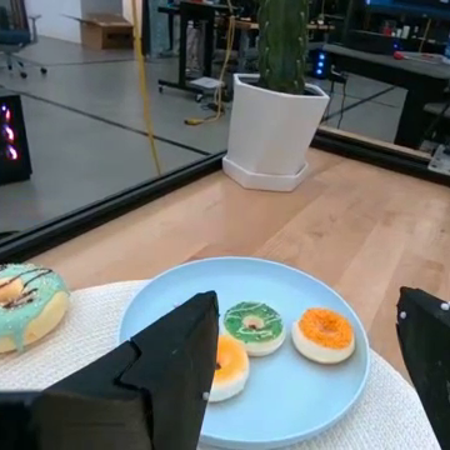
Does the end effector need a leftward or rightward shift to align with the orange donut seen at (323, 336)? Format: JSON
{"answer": "right"}
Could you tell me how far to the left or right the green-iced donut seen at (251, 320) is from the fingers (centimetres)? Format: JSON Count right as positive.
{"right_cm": -2.3}
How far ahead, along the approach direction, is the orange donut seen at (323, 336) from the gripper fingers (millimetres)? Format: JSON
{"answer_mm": 166}
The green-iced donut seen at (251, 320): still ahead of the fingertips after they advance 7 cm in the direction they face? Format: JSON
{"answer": true}
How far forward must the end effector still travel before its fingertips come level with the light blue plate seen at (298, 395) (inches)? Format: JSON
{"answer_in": 5.2}
